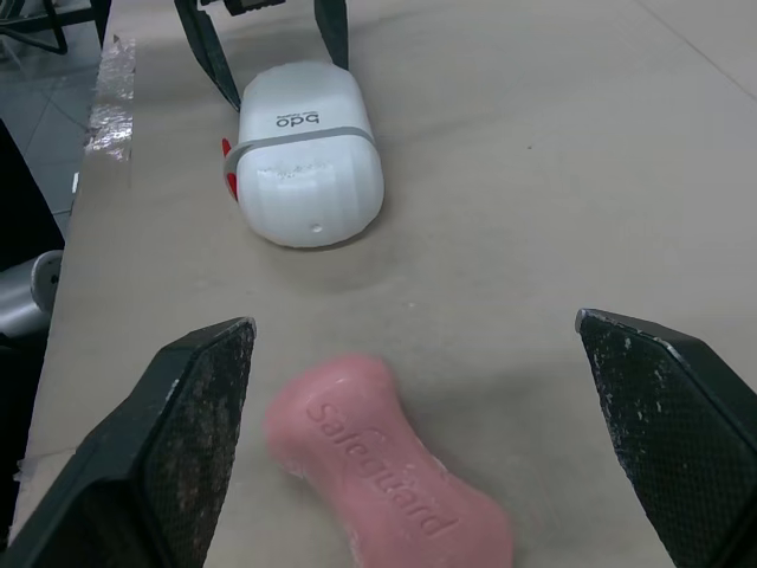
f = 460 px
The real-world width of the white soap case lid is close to 0.070 m.
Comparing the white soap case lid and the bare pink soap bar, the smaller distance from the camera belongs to the bare pink soap bar.
